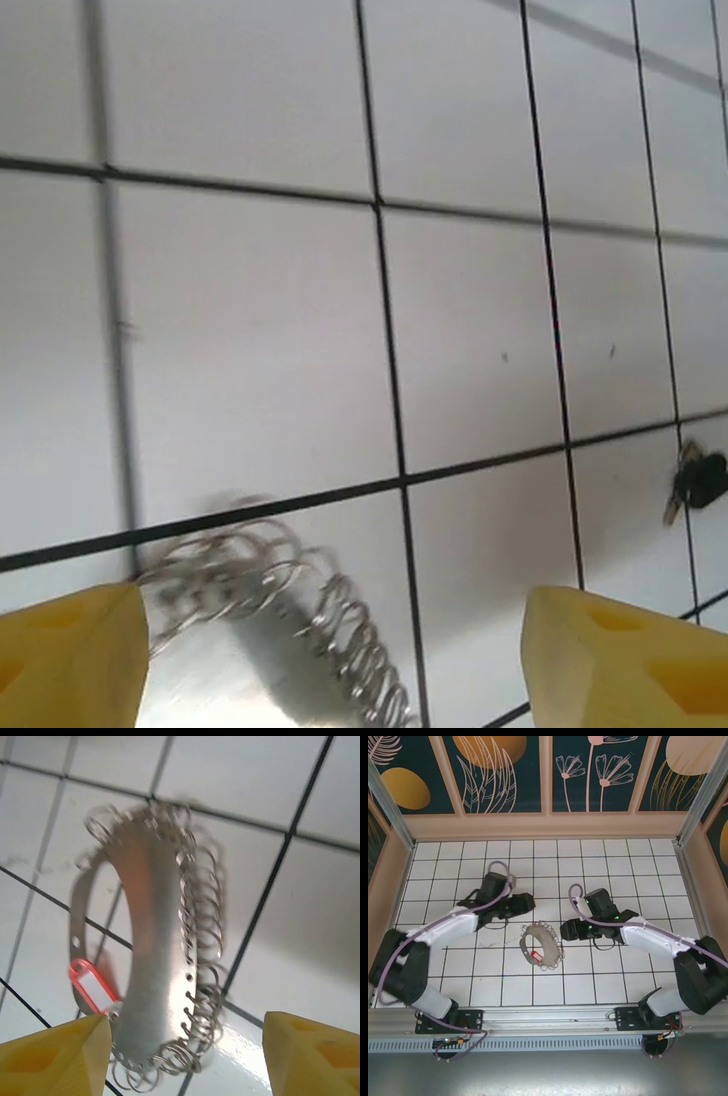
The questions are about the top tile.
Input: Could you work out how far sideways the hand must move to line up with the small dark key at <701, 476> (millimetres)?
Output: 195 millimetres to the right
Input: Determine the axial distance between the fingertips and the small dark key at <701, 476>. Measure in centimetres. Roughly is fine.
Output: 23 centimetres
